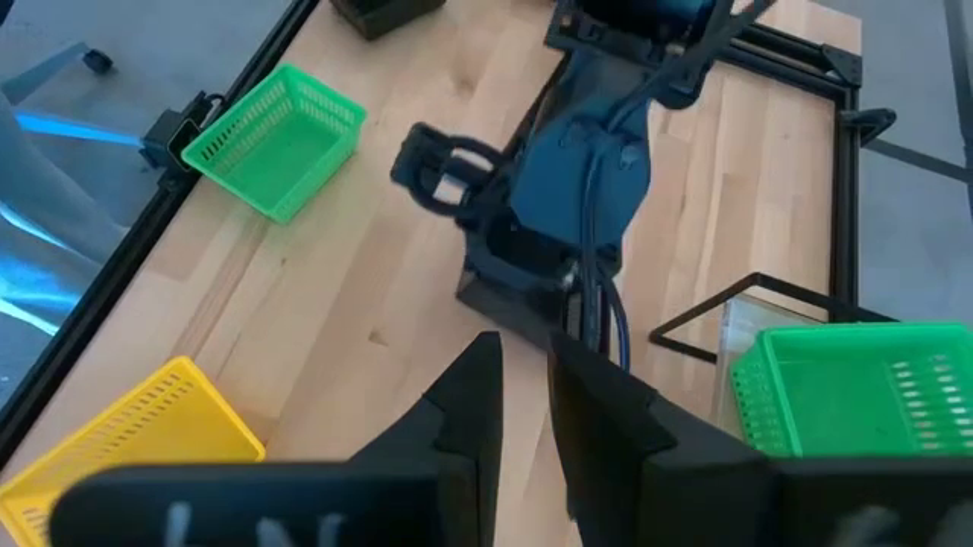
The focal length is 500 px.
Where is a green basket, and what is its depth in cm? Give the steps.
Location: (275, 146)
Endpoints: (232, 190), (328, 89)
Span in the image = √((328 - 232)² + (190 - 89)²) = 139 px
Actual span ≈ 15.2 cm
Distance = focal length × actual span / span in the image = 500 × 15.2 / 139 = 54.7 cm
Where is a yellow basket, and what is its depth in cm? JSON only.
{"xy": [171, 424], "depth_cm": 43.1}
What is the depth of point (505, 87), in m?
0.634
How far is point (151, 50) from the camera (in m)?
1.528
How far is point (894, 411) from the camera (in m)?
0.354
